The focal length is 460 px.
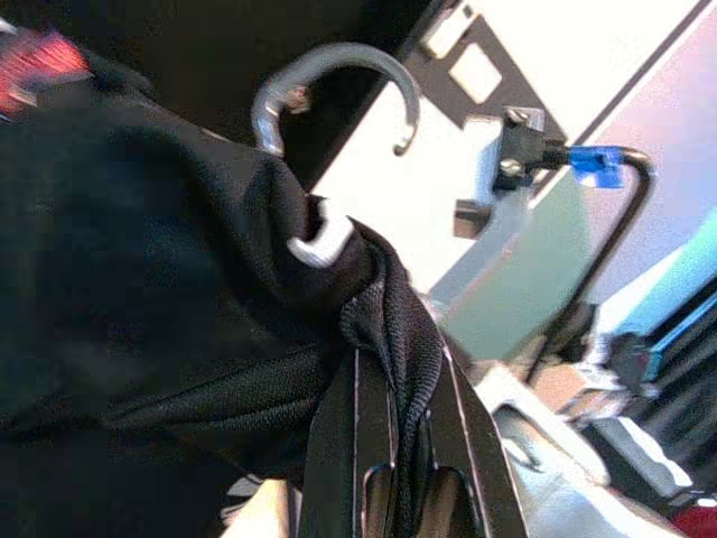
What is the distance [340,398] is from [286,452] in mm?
36

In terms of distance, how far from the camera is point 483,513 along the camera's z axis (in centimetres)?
6.4

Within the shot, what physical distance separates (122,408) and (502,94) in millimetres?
929

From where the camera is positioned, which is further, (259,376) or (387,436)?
(259,376)

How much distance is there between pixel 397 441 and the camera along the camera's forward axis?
0.071 metres

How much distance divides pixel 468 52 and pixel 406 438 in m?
0.893

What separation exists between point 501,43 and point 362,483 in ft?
3.088

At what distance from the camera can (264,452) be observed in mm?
106

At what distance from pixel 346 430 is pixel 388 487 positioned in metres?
0.010

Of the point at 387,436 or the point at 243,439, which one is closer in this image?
the point at 387,436

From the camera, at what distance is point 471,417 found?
0.075 metres

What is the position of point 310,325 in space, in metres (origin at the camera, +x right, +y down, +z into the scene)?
(-0.012, 0.013, 0.103)

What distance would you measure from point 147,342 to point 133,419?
0.017 meters

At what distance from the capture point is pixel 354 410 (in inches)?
2.97

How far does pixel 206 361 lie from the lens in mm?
108

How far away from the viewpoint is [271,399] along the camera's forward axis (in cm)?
10.0

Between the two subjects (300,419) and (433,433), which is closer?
(433,433)

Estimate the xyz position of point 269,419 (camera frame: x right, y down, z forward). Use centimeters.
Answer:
(-2.1, 3.4, 10.2)

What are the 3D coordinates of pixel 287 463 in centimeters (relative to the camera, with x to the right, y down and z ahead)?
(-1.8, 4.8, 11.0)

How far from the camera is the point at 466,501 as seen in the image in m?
0.070

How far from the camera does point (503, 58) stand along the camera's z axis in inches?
34.00
